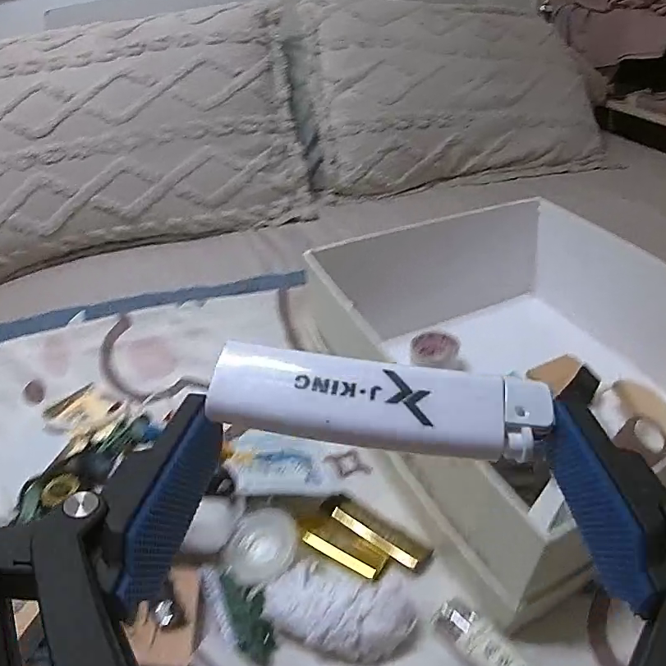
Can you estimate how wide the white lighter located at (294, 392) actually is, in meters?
0.018 meters

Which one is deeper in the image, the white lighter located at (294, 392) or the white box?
the white box

